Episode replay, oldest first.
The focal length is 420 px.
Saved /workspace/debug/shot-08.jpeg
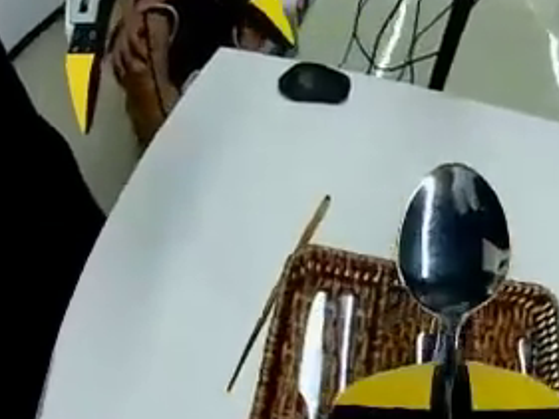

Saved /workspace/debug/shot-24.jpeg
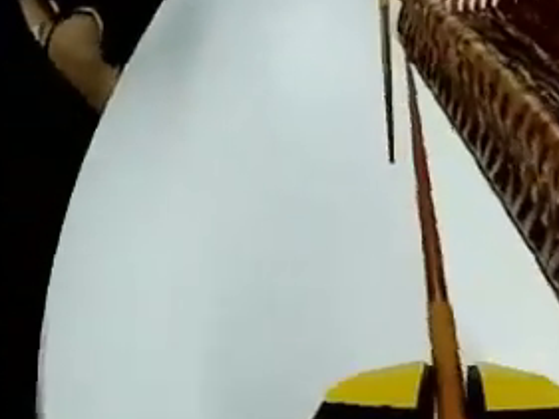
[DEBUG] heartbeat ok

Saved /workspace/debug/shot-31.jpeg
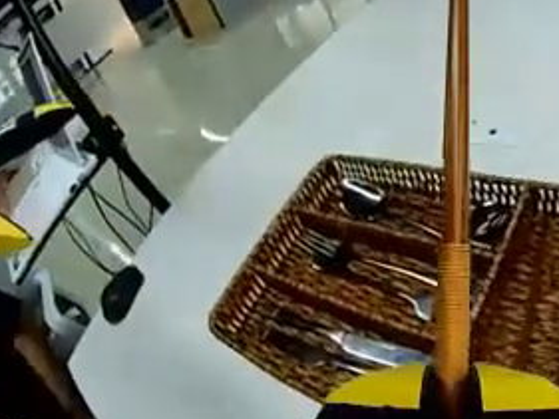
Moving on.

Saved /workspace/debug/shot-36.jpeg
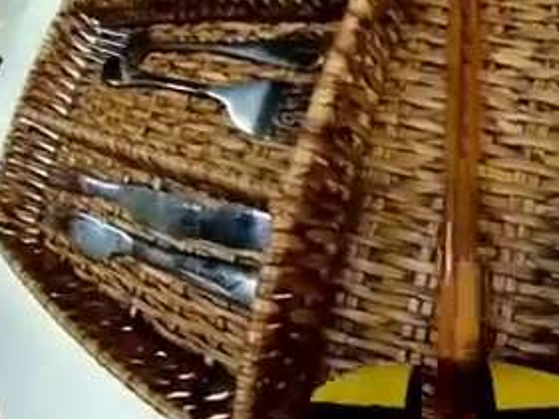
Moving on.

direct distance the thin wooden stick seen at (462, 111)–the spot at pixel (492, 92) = 1.5cm
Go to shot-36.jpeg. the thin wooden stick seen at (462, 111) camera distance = 14.0cm
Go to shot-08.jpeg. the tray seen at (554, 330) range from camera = 31.1cm
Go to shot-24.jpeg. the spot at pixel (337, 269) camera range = 14.9cm
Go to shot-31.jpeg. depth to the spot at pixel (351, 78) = 73.1cm
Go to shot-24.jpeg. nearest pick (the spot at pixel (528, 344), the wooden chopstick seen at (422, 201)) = The spot at pixel (528, 344)
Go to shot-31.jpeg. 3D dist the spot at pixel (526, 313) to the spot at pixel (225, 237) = 41.9cm
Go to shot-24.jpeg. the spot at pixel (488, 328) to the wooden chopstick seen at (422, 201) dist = 5.8cm
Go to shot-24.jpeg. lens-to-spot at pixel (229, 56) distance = 29.3cm
